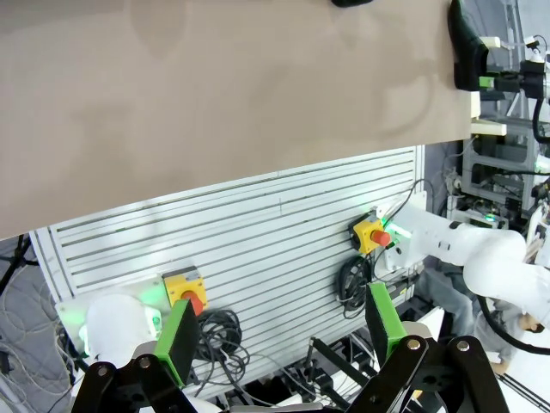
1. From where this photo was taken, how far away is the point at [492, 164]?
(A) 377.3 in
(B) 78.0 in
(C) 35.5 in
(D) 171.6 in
(B)
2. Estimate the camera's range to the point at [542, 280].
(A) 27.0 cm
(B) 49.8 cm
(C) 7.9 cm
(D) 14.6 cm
(B)
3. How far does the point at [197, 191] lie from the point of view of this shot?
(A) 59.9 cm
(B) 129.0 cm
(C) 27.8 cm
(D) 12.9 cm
(A)
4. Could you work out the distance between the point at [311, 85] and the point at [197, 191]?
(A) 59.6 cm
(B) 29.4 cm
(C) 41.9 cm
(B)
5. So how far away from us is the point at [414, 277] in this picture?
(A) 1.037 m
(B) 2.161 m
(A)
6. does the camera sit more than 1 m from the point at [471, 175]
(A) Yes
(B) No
(A)
